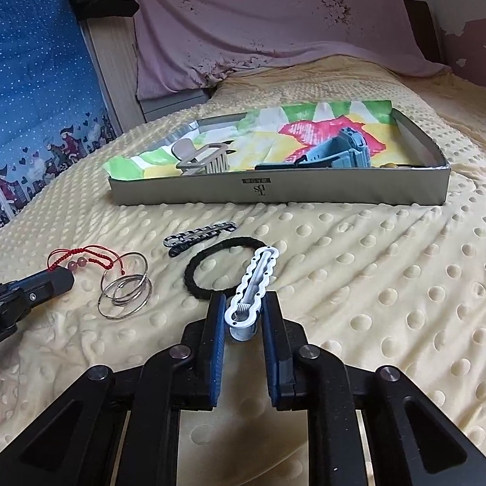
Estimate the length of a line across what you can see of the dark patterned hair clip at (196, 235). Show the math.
Actual size ≈ 5.0 cm
Edge pixels: (168, 248), (226, 222)
Size in pixels = √((226 − 168)² + (248 − 222)²) = 64 px
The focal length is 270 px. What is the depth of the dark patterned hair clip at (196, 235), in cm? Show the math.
Depth = focal length × actual size ÷ size in pixels = 270 × 5.0 ÷ 64 = 21.1 cm
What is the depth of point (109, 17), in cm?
107.6
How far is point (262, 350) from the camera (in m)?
0.115
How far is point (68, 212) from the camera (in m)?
0.326
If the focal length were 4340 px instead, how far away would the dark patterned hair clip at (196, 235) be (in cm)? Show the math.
Depth = focal length × actual size ÷ size in pixels = 4340 × 5.0 ÷ 64 = 339.1 cm
